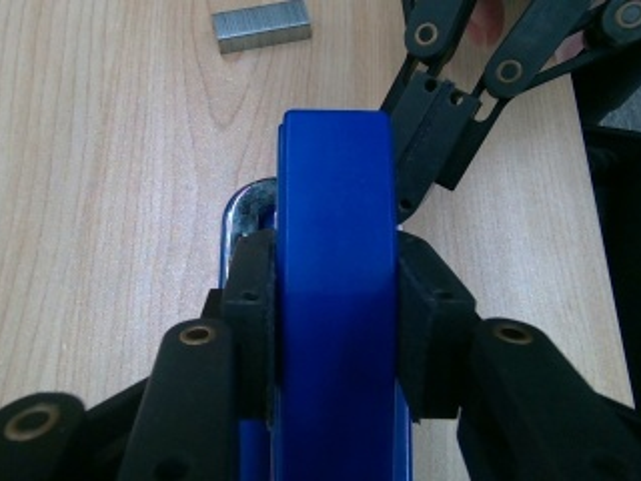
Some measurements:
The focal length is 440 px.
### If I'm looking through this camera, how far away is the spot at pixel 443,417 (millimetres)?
72 millimetres

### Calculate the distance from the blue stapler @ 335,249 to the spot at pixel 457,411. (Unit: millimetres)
33 millimetres

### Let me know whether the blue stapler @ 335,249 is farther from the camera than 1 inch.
Yes

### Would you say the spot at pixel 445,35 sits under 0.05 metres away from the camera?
No

